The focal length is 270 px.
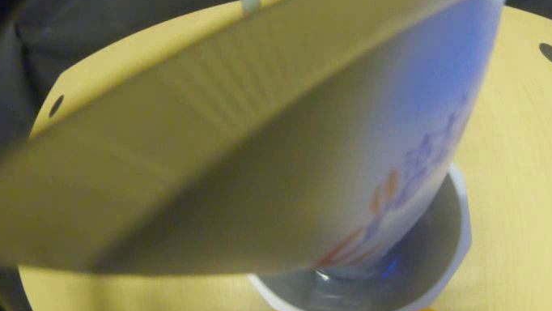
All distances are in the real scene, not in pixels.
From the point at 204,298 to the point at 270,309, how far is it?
0.050m

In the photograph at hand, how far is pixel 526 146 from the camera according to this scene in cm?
14.3

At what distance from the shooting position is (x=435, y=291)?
0.056m

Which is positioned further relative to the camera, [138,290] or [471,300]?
[138,290]

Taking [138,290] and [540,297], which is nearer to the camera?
[540,297]

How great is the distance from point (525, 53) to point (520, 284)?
0.917ft

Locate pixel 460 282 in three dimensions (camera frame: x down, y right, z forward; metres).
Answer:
(0.089, 0.113, 0.119)

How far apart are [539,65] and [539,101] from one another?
0.075 m

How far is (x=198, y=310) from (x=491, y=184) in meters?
0.235

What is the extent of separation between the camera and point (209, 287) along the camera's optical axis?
0.527 ft

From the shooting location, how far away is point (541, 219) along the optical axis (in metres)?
0.115

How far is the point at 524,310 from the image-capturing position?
0.297 ft

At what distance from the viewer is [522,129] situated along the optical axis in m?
0.149

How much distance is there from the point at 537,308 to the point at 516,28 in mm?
367

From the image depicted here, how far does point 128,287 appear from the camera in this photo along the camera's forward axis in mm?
176

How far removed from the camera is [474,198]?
0.460 feet

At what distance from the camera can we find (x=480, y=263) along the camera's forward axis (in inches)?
4.72

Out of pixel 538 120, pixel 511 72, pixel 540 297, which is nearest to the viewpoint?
pixel 540 297

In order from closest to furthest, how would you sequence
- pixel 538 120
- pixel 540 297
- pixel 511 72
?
1. pixel 540 297
2. pixel 538 120
3. pixel 511 72

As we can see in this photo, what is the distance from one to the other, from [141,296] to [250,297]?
0.103 metres

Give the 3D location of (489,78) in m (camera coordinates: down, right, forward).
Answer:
(-0.092, 0.184, 0.178)

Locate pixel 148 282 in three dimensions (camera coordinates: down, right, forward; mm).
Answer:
(105, -111, 174)
